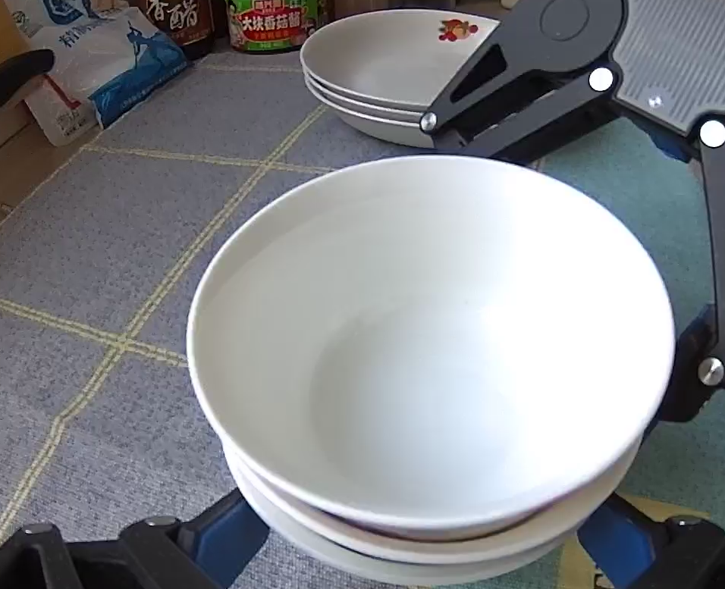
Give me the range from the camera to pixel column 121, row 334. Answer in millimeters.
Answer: 243mm.
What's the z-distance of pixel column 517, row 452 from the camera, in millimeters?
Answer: 135mm.
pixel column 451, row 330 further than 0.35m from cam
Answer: No.
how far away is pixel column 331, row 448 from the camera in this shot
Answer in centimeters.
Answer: 13.8cm.
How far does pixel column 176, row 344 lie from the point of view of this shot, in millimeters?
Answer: 238mm.
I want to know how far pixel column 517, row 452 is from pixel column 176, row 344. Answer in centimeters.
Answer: 15.9cm.
